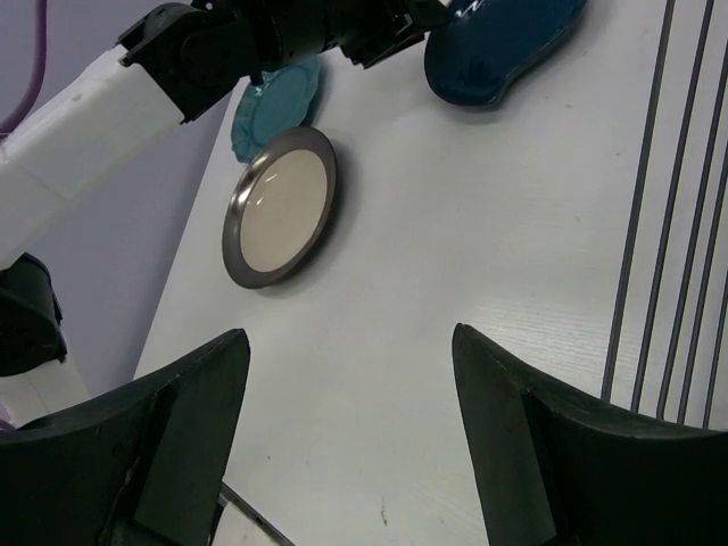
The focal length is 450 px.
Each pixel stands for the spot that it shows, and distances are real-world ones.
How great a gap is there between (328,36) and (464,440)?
0.338 m

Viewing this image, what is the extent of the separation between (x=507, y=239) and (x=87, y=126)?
0.323 metres

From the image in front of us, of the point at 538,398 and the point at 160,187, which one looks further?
the point at 160,187

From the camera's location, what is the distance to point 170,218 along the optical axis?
81.0 centimetres

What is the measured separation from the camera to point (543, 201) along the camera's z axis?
36.7 cm

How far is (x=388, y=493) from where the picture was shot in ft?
1.264

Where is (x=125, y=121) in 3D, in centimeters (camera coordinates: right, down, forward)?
(-16.4, -10.6, 30.4)

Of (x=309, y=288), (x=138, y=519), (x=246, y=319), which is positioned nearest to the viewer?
(x=138, y=519)

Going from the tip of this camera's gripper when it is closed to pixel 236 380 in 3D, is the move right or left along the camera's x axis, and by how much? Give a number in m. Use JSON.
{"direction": "left", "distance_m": 0.033}

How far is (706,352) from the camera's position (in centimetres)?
27.0

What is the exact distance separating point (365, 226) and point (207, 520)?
40.4cm

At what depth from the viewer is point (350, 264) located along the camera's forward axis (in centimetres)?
49.4

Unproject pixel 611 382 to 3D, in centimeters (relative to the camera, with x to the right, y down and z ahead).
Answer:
(16.3, 7.1, 29.7)

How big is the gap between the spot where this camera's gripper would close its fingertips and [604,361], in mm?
233

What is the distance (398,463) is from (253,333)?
0.269m

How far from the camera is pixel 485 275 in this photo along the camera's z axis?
15.08 inches

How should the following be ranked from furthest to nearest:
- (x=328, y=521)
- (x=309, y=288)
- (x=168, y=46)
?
(x=309, y=288), (x=328, y=521), (x=168, y=46)

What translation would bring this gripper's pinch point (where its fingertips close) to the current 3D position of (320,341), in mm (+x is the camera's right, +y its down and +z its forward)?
(-45, 52, 341)

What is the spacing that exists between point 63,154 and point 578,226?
1.214ft

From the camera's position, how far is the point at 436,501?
0.355m

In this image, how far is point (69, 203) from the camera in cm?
31.3

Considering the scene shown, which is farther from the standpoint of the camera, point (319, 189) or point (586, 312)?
point (319, 189)

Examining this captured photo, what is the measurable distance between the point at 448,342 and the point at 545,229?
0.123m

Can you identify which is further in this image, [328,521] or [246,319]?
[246,319]

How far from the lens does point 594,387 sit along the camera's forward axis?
30.5 centimetres

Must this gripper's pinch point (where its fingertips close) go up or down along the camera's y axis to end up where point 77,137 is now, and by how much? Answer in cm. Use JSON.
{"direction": "up", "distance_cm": 11.2}

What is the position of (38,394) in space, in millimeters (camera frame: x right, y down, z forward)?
(-272, 98, 369)
